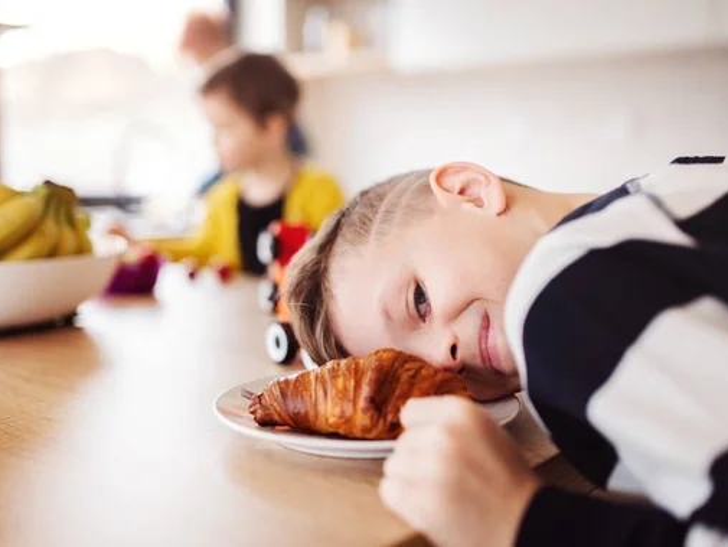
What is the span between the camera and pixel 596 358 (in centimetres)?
46

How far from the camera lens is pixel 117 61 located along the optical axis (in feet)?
11.8

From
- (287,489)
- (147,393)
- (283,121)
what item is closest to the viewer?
(287,489)

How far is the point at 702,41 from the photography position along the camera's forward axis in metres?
2.19

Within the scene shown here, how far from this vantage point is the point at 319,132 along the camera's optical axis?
3.64m

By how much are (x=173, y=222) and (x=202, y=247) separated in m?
1.05

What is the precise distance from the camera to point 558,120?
2.90 meters

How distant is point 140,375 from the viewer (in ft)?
2.54

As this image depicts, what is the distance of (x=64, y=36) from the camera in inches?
133

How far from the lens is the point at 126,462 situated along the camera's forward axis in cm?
53

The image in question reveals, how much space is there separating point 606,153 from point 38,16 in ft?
7.72

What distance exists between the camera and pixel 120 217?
309 centimetres

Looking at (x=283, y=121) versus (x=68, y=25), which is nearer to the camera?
(x=283, y=121)

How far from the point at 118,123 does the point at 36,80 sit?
44 cm

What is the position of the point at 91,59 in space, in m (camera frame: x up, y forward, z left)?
(0.98, 3.53, 1.25)

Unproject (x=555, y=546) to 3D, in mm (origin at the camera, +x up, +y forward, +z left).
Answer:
(-158, 449, -112)

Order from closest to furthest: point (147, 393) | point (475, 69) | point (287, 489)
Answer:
point (287, 489) → point (147, 393) → point (475, 69)

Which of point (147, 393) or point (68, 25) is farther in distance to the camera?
point (68, 25)

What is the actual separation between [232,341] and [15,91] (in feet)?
9.55

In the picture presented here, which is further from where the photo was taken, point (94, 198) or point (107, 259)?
point (94, 198)

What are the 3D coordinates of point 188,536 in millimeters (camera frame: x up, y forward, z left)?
(-142, 418, 95)

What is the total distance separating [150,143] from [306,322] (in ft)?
10.9

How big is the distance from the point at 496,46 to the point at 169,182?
198 centimetres
